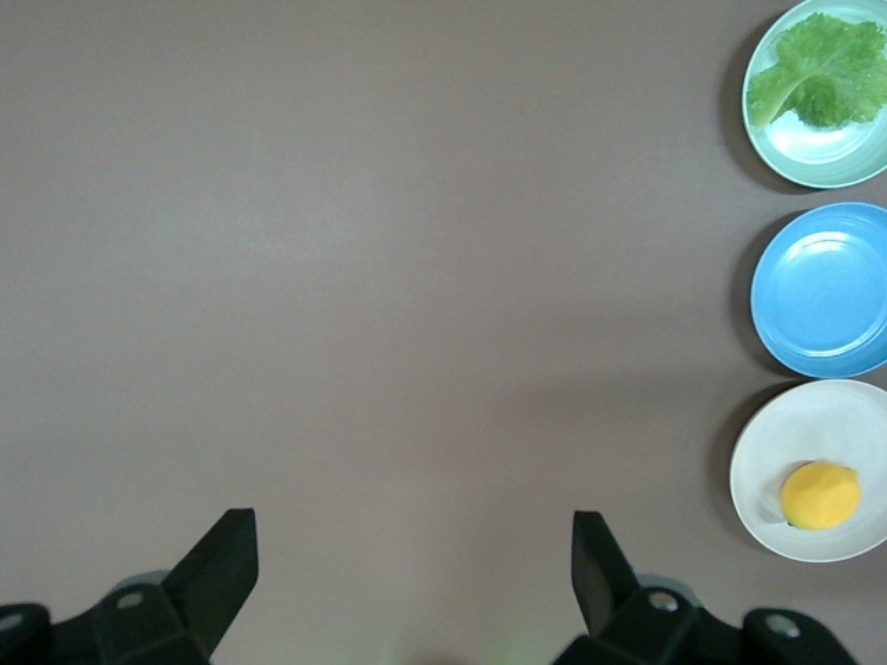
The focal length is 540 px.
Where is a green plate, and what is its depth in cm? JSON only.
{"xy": [814, 158], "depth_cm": 59.5}
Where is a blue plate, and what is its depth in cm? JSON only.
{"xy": [821, 276], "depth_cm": 61.3}
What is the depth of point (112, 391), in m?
0.649
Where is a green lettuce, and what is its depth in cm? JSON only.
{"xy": [829, 72], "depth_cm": 56.5}
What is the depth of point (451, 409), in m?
0.646
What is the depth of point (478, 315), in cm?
63.0
